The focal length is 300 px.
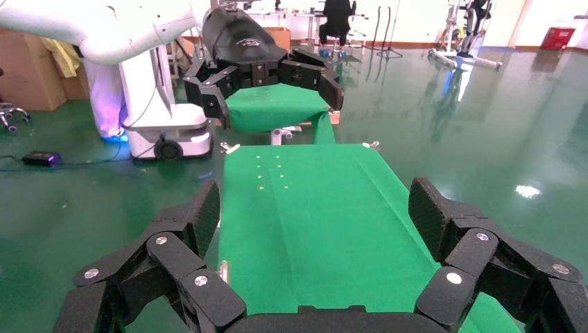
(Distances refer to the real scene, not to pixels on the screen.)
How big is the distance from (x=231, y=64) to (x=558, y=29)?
5.980 m

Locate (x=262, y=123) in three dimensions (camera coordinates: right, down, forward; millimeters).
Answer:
(-153, -210, 1385)

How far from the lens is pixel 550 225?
4.692 feet

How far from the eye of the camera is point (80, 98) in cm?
255.6

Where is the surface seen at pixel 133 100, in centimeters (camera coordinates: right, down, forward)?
(-87.2, -37.0, 161.3)

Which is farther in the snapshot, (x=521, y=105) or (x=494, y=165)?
(x=521, y=105)

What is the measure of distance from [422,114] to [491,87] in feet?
3.945

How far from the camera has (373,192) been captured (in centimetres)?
85.6

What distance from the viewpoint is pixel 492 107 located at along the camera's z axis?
263.7 centimetres

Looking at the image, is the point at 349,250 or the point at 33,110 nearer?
the point at 349,250

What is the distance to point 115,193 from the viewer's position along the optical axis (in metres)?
1.521

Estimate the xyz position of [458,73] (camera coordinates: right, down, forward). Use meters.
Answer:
(1.875, -1.106, 3.461)

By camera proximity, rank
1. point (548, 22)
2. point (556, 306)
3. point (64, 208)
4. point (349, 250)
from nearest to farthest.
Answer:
point (556, 306) → point (349, 250) → point (64, 208) → point (548, 22)

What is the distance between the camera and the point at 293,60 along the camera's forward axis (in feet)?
1.049

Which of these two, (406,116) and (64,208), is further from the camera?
(406,116)

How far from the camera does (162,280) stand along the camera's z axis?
0.099 meters

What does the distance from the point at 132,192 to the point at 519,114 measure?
295.3 cm

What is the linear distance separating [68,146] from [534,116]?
3.506 meters

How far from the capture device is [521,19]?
14.278 ft

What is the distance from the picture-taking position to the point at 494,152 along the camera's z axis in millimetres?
2003

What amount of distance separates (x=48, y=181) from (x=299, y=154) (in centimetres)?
145.7

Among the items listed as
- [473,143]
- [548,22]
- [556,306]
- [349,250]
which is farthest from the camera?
[548,22]

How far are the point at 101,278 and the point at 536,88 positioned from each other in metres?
4.028
